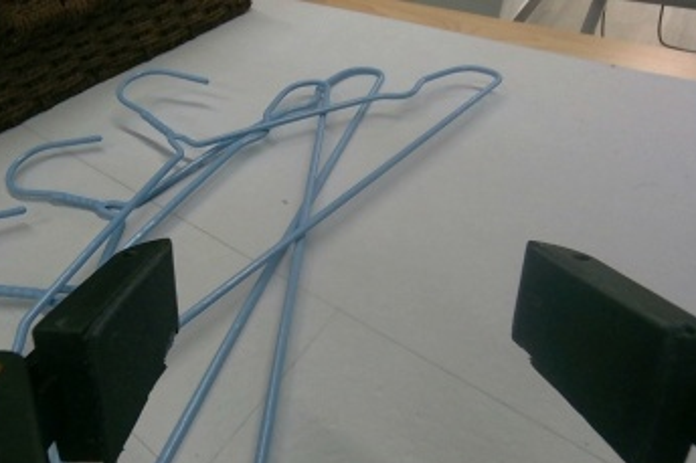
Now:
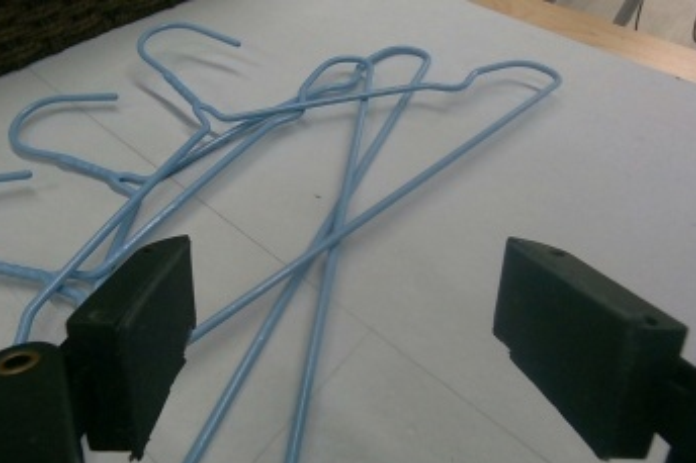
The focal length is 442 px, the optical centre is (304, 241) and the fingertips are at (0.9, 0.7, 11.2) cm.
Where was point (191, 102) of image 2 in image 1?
[166, 133]
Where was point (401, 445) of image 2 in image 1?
[372, 407]
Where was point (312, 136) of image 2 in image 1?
[278, 152]
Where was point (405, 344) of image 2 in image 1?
[371, 319]
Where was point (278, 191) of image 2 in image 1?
[248, 200]
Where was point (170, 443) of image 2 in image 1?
[155, 425]
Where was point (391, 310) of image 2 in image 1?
[356, 290]
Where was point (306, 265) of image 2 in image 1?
[276, 260]
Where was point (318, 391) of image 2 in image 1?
[291, 366]
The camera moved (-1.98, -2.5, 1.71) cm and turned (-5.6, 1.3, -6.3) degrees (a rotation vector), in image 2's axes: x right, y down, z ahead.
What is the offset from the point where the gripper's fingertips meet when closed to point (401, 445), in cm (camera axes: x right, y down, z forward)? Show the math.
Match in image 1: (372, 407)
Lens distortion: small
With the camera's turn undone = (372, 407) rotated by (5.6, -1.3, 6.3) degrees = (344, 365)
Disparity in y = 365 − 445 = -80 px
Pixels from centre = 365 − 241 = 124 px
Depth = (focal length × move down − pixels from centre × move ahead) ÷ disparity = (442 × (-2.5) − 124 × 1.71) ÷ (-80) = (-1105 − 212.04) ÷ (-80) = -1317.04 ÷ (-80) = 16.5 cm
Right of the camera = (x − centre x) × depth ÷ focal length = (401 − 304) × 16.5 ÷ 442 = 3.6 cm
Down from the camera = (y − centre y) × depth ÷ focal length = (445 − 241) × 16.5 ÷ 442 = 7.6 cm
From the fingertips = (right, down, depth) − fingertips = (3.6, 7.6, 16.5) − (0.9, 0.7, 11.2) = (2.7, 6.9, 5.3) cm
Between the fingers? no
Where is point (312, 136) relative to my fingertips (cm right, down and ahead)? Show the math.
Match in image 1: (278, 152)
Lens distortion: small
With the camera's turn undone = (278, 152) rotated by (5.6, -1.3, 6.3) degrees = (280, 103)
Disparity in y = 103 − 136 = -33 px
Pixels from centre = 103 − 241 = -138 px
Depth = (focal length × move down − pixels from centre × move ahead) ÷ disparity = (442 × (-2.5) − (-138) × 1.71) ÷ (-33) = (-1105 − (-235.98)) ÷ (-33) = -869.02 ÷ (-33) = 26.3 cm
Right of the camera = (x − centre x) × depth ÷ focal length = (312 − 304) × 26.3 ÷ 442 = 0.5 cm
Down from the camera = (y − centre y) × depth ÷ focal length = (136 − 241) × 26.3 ÷ 442 = -6.2 cm
From the fingertips = (right, down, depth) − fingertips = (0.5, -6.2, 26.3) − (0.9, 0.7, 11.2) = (-0.4, -6.9, 15.1) cm
Between the fingers? no
